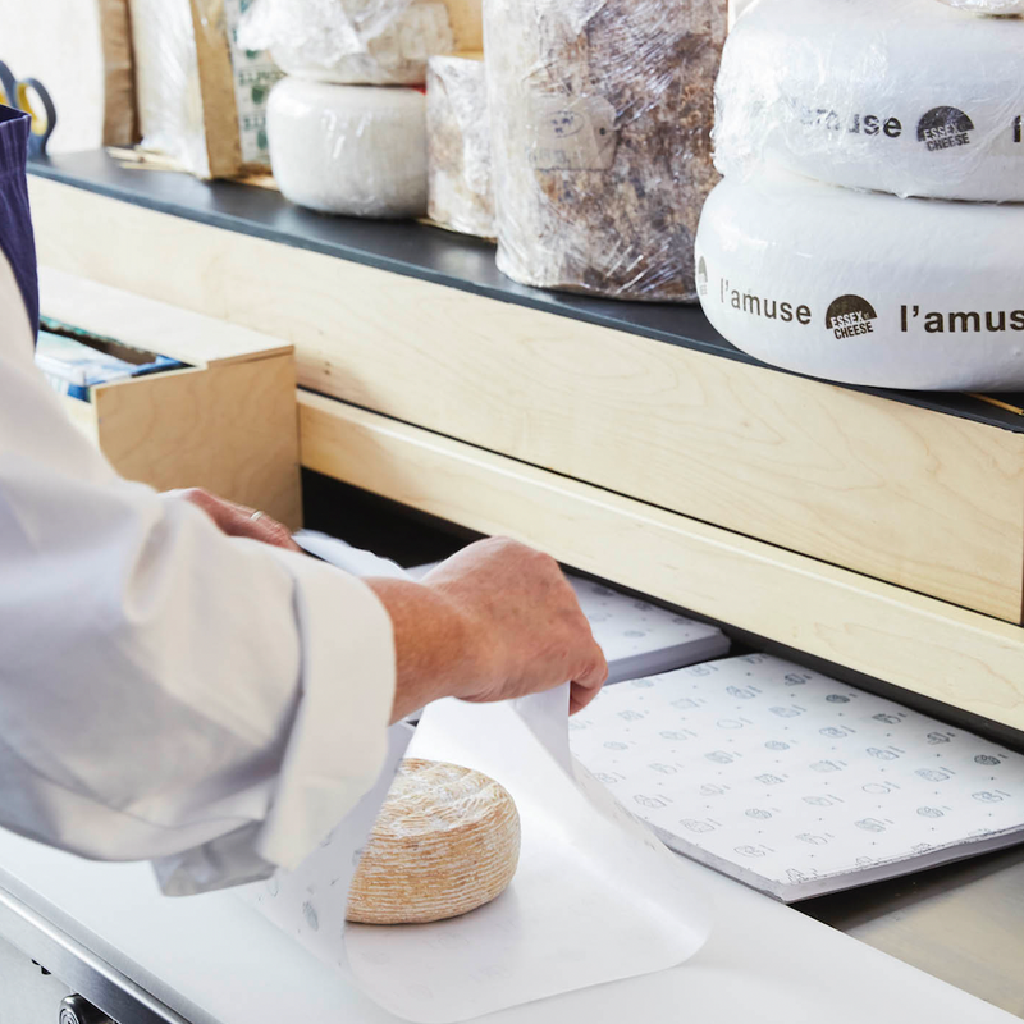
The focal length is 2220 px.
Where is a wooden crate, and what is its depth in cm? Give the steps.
Position in the image: (188, 403)
Opposite edges: (40, 278), (301, 501)
Size in the image = √((301 - 40)² + (501 - 278)²) = 343 px
Physical size ≈ 31.9 cm
Distance = focal length × physical size / size in the image = 2220 × 31.9 / 343 = 206.5 cm
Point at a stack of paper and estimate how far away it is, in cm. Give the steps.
Position in the image: (639, 632)
Opposite edges: (411, 568), (721, 656)
Size in the image = √((721 - 411)² + (656 - 568)²) = 322 px
Physical size ≈ 27.1 cm
Distance = focal length × physical size / size in the image = 2220 × 27.1 / 322 = 186.8 cm
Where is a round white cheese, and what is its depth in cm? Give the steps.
Position in the image: (435, 846)
Opposite edges: (361, 922), (498, 785)
Size in the image = √((498 - 361)² + (922 - 785)²) = 194 px
Physical size ≈ 12.9 cm
Distance = focal length × physical size / size in the image = 2220 × 12.9 / 194 = 147.6 cm
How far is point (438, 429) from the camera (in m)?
1.983
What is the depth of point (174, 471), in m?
2.043
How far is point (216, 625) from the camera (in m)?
1.160
